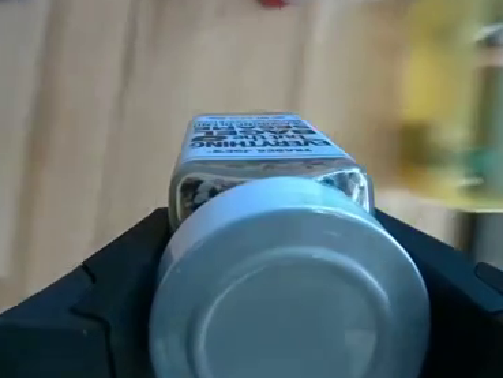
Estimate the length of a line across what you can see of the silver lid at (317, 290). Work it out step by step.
Physical size ≈ 4.1 cm
Edge pixels: (158, 290), (424, 290)
Size in the image = 424 - 158 = 266 px
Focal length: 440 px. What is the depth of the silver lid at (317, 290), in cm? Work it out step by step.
Depth = focal length · physical size / size in the image = 440 · 4.1 / 266 = 6.8 cm
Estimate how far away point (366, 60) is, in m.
0.362
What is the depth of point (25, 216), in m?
0.232
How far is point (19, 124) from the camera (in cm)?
22.8
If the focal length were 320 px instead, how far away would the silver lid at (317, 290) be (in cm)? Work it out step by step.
Depth = focal length · physical size / size in the image = 320 · 4.1 / 266 = 4.9 cm
